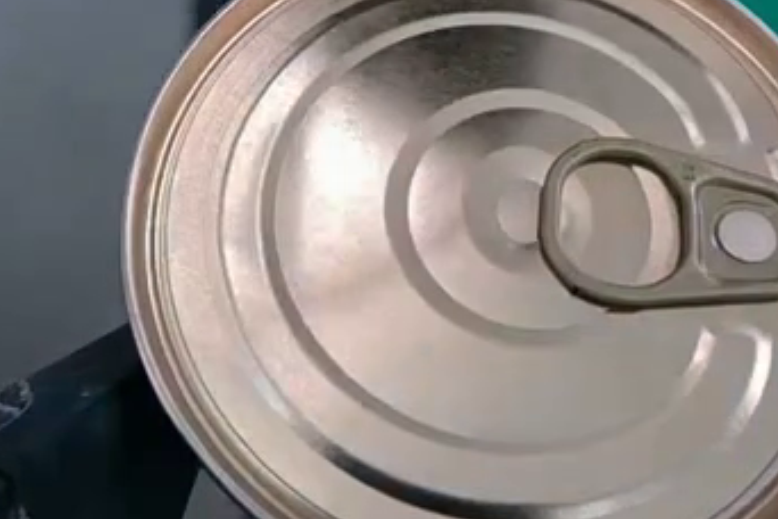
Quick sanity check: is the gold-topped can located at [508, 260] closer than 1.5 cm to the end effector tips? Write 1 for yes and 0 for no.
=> 0
